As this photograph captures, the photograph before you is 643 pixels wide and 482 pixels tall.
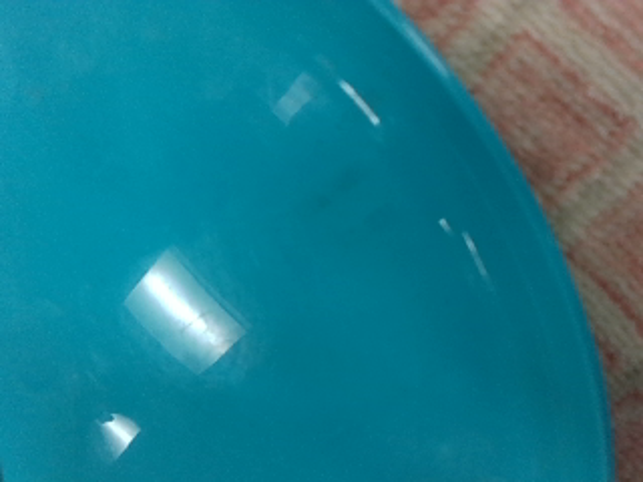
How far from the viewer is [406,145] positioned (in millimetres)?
75

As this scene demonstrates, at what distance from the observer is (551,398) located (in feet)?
0.245

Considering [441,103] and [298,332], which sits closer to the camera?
[441,103]

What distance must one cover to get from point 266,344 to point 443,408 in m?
0.028

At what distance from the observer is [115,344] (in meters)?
0.107

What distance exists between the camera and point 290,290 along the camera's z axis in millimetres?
90

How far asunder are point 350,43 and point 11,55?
2.34 inches

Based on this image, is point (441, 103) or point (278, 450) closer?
point (441, 103)

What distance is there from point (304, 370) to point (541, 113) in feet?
0.162

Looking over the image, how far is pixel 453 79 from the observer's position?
65 millimetres

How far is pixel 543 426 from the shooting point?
7.7 cm

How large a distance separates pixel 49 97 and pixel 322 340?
57 mm

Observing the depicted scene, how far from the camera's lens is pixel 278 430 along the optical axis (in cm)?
9.8

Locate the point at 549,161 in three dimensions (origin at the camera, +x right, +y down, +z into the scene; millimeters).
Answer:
(26, -9, 75)

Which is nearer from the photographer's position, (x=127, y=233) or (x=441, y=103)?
(x=441, y=103)

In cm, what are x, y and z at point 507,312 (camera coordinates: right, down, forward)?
(2.1, 0.9, 7.5)

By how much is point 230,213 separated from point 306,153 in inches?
0.62

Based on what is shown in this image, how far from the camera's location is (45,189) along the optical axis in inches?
4.06

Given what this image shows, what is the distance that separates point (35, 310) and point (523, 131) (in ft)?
0.294

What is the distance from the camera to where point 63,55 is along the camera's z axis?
0.094 meters

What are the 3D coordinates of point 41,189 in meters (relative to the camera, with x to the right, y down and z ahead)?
(-0.049, -0.008, 0.104)
